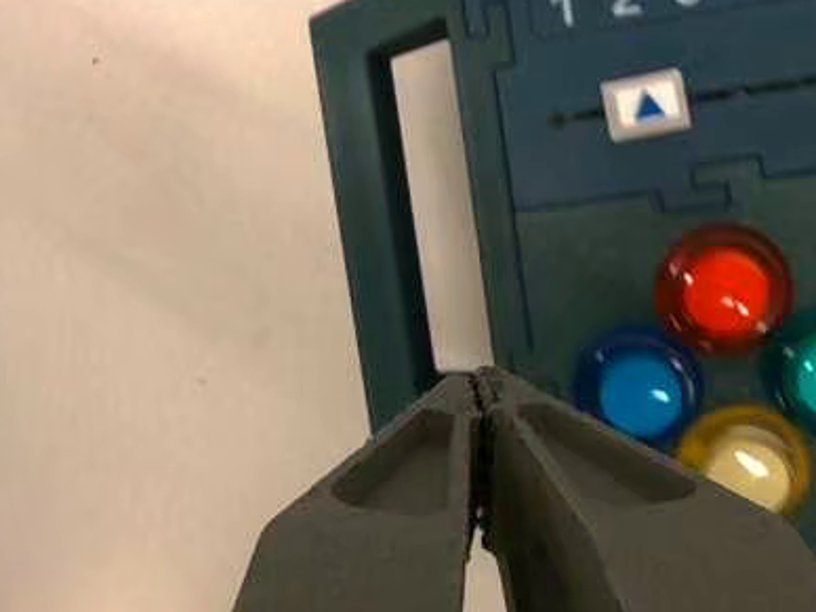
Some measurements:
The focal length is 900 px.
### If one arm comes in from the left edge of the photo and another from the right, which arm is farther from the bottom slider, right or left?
left

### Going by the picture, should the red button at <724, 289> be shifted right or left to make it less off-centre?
left

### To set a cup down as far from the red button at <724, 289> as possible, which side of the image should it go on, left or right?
left

